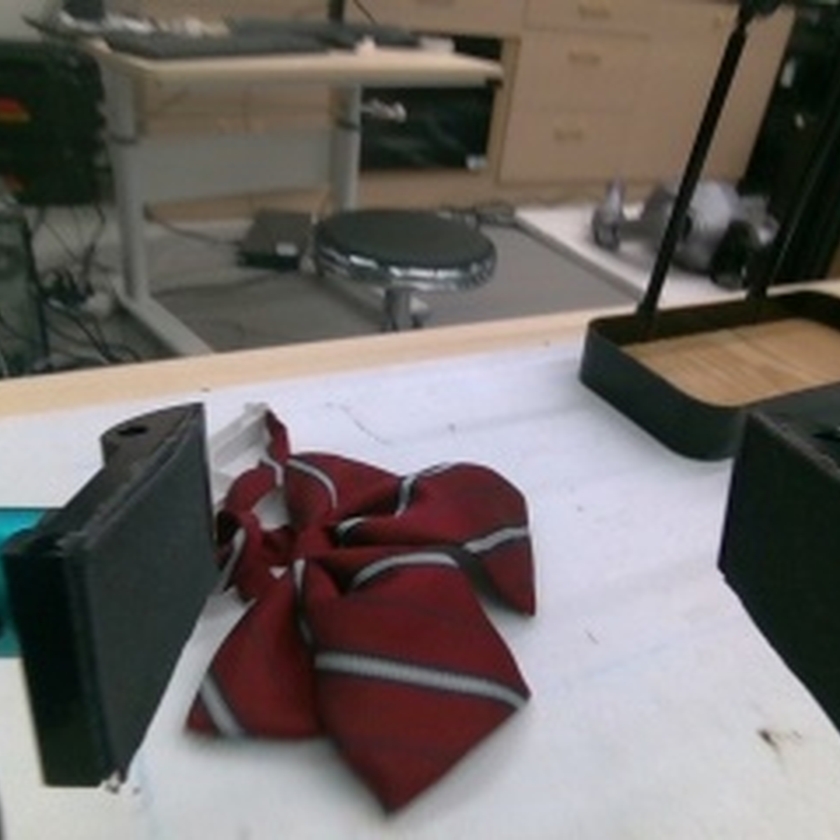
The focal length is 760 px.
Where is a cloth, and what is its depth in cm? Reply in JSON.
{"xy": [362, 656], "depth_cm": 21.0}
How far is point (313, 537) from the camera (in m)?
0.253
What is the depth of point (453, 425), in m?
0.360
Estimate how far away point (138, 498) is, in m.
0.078
